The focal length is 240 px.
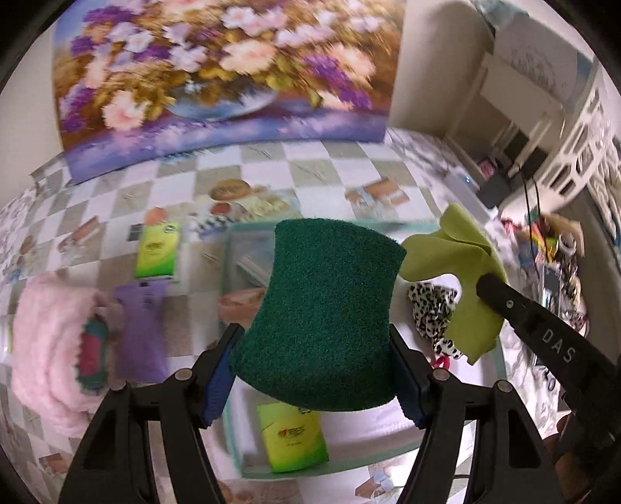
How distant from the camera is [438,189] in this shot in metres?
0.35

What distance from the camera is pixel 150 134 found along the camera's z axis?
26.7cm

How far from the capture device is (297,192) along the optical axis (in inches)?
11.56

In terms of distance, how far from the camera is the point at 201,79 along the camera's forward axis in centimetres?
23.5

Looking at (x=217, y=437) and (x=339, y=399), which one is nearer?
(x=339, y=399)

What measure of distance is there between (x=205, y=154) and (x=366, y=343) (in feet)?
1.16

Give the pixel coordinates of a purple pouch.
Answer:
[142,330]

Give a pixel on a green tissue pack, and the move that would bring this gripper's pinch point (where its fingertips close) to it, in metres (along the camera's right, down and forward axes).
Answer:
(293, 436), offset (-0.012, 0.097, 0.019)

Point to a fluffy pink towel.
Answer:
[43, 349]

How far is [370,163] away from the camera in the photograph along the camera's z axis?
0.35 meters

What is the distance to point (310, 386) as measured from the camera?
3.43 inches

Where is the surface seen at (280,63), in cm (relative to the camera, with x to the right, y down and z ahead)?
(-4.2, -29.4, 24.9)

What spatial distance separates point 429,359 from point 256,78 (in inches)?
16.69

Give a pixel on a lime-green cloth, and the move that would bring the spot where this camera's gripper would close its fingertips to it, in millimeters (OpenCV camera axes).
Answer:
(462, 256), offset (121, -43, 30)

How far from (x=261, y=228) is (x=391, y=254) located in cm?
15.0

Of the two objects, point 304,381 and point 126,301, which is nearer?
point 304,381

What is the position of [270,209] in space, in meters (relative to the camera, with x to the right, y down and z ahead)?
(-0.047, -0.068, 0.277)

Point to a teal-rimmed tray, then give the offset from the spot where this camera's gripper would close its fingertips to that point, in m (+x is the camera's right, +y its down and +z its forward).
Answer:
(233,438), offset (-0.061, 0.105, 0.018)

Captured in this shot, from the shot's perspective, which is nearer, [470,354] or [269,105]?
[470,354]

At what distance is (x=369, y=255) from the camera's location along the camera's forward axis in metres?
0.12

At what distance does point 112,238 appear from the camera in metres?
0.23

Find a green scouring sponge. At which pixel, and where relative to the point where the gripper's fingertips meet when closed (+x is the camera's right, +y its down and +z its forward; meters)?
(326, 314), offset (0.008, -0.014, -0.029)

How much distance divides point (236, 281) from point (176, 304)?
0.07m
